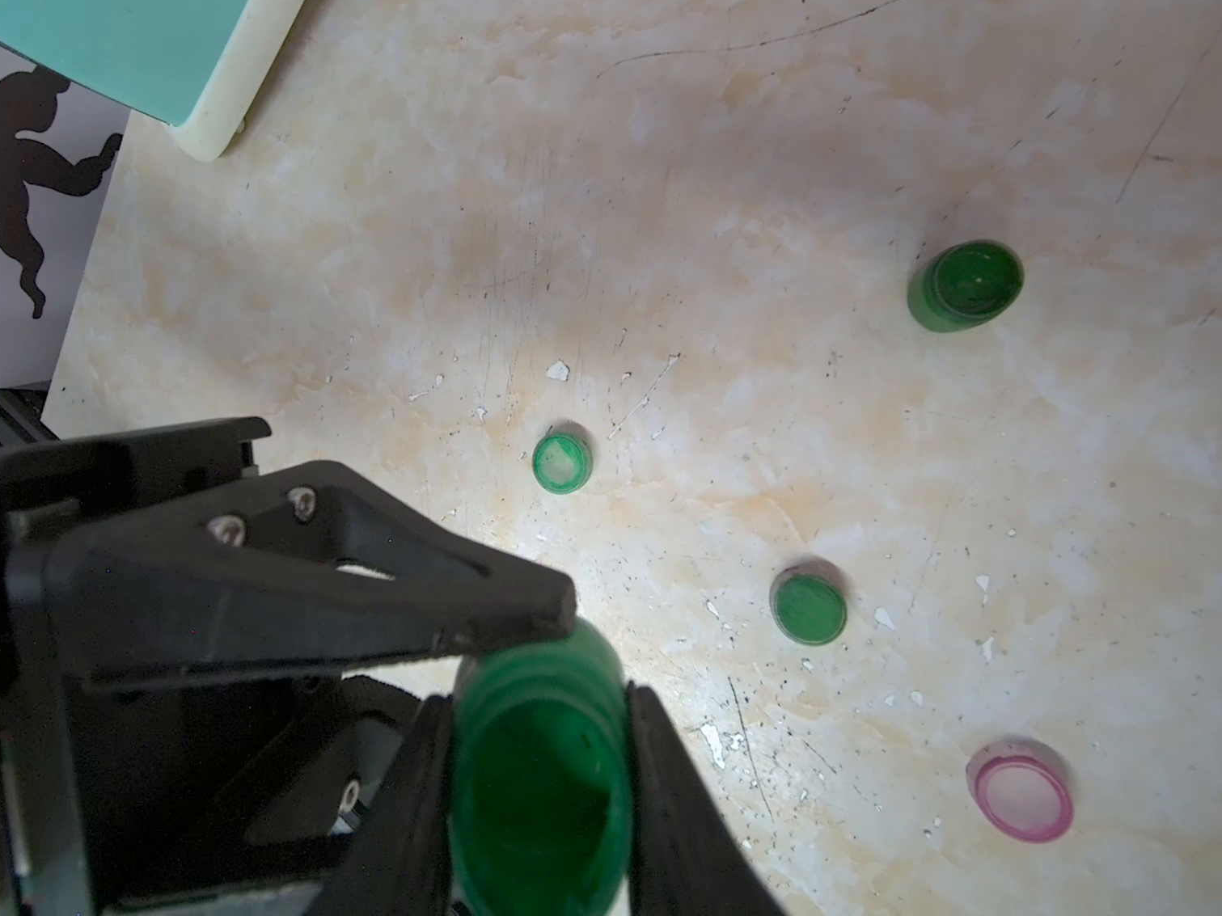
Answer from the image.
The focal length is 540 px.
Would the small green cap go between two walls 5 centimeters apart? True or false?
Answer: true
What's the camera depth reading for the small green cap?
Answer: around 31.0 centimeters
